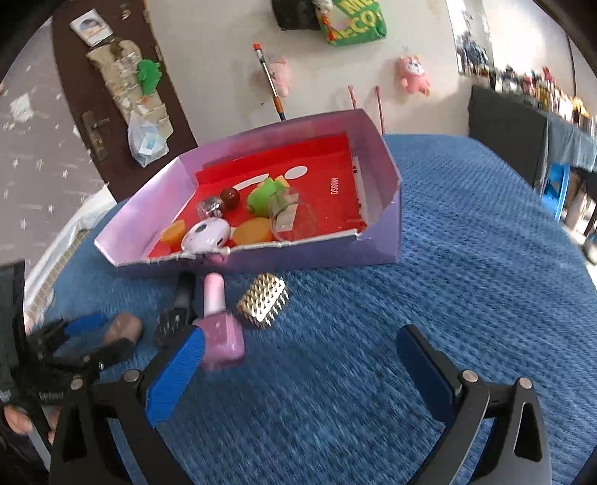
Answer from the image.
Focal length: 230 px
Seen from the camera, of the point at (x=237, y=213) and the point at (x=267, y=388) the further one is the point at (x=237, y=213).
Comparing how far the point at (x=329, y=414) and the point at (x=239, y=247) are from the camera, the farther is the point at (x=239, y=247).
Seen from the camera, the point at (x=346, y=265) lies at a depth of 0.168 m.
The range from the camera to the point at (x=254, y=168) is 0.343 m.
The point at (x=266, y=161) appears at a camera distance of 0.335 m.
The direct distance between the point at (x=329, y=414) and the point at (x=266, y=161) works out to 0.325 m.
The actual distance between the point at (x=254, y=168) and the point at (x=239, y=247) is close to 0.223 m.
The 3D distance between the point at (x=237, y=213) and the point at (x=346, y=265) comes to 0.158 m.
